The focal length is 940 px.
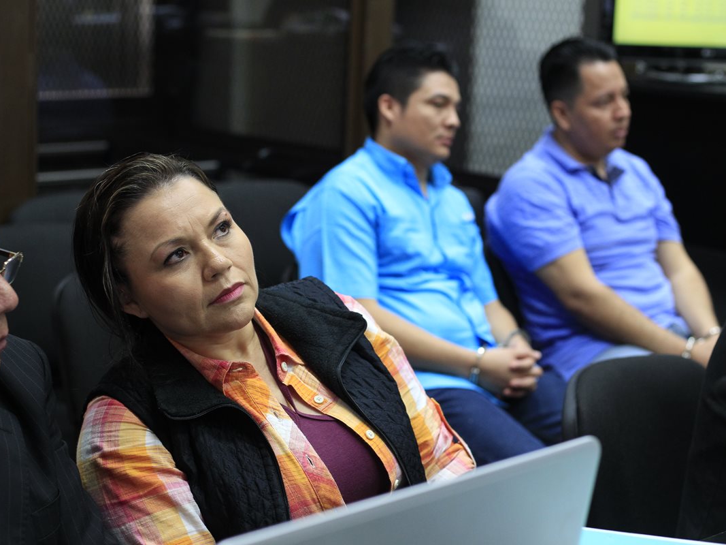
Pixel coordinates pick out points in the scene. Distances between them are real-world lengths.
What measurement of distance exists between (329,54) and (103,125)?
91cm

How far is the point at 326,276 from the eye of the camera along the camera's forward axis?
220 cm

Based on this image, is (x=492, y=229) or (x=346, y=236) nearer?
(x=346, y=236)

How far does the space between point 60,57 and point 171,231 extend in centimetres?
173

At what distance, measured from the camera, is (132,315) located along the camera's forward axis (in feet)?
4.62

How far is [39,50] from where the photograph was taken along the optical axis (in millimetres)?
2768

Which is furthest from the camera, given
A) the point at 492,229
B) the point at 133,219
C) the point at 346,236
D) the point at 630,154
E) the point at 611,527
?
the point at 630,154

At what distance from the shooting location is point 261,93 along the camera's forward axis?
3.36m

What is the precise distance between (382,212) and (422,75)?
0.44 metres

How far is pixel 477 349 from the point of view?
2.38m

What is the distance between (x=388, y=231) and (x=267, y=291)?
815mm

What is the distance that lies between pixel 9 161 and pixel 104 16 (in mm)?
552

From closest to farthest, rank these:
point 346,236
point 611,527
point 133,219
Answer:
point 133,219, point 611,527, point 346,236

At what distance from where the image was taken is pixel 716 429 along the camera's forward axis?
1.46m

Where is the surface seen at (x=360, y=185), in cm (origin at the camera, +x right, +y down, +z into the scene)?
(-1, -21, 231)

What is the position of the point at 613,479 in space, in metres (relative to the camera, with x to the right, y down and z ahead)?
(0.45, 0.37, 1.67)

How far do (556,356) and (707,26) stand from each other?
4.93 feet

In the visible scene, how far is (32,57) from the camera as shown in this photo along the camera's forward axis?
2.70 m

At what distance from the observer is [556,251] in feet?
8.24

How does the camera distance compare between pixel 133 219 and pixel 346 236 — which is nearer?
pixel 133 219

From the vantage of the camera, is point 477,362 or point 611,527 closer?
point 611,527

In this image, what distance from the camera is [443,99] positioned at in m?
2.53

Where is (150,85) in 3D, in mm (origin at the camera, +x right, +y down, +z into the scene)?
(-706, -619, 3110)
